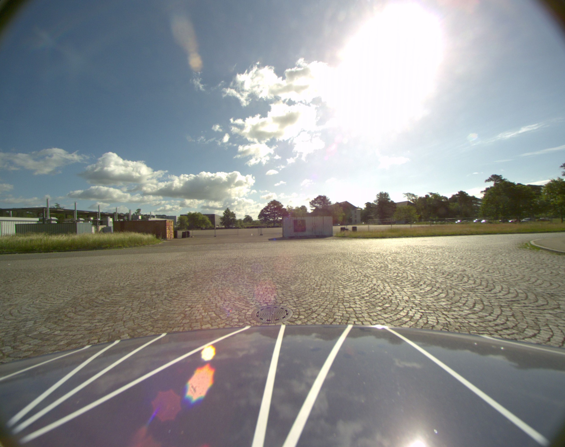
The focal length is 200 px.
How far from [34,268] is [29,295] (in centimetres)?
620

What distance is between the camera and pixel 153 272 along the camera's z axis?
749cm

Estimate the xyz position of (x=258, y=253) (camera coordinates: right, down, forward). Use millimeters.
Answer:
(-1496, 1664, 11804)

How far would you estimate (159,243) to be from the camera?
2106 centimetres

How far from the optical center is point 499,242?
51.0 feet

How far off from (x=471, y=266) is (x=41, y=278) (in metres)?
15.7

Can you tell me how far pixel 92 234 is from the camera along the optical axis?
21203 millimetres

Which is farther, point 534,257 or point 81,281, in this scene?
point 534,257

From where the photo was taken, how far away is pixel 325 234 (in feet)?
81.2

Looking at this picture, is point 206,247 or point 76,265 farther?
point 206,247

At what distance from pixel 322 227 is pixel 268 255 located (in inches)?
591

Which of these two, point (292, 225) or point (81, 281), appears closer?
point (81, 281)

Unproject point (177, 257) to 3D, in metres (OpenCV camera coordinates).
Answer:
(-5.97, 1.77, 11.15)

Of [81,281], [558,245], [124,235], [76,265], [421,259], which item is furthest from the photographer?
[124,235]

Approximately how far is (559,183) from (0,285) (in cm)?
7905

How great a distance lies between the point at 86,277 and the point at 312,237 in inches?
805

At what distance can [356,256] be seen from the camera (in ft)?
32.4

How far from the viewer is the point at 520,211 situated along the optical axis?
48.5m

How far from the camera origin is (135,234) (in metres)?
20.1

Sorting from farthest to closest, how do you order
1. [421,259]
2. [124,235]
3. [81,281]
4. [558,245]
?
[124,235] > [558,245] > [421,259] > [81,281]

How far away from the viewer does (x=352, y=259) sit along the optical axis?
9.06 metres

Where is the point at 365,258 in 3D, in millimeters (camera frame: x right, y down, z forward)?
(3817, 1531, 9218)

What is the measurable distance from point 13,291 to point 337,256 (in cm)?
1133
